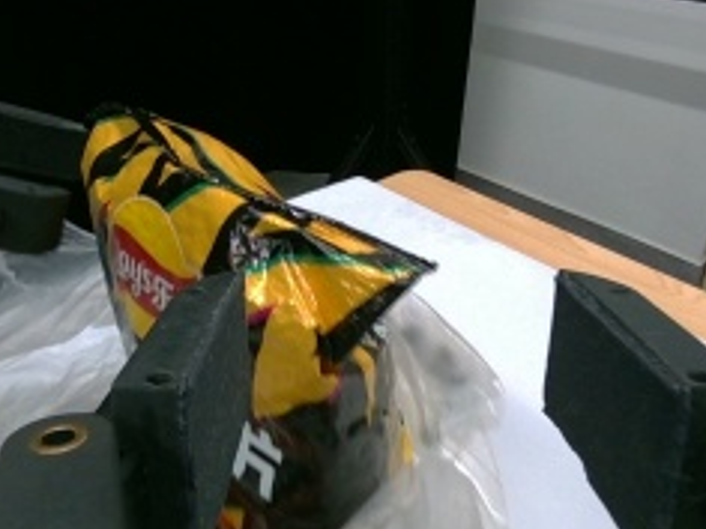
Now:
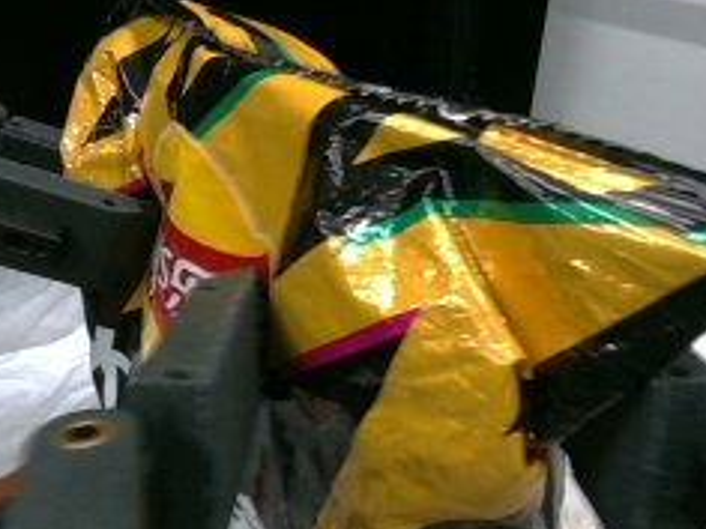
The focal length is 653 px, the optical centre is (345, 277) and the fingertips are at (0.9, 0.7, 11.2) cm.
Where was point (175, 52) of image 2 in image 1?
[149, 156]
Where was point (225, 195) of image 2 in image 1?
[174, 243]
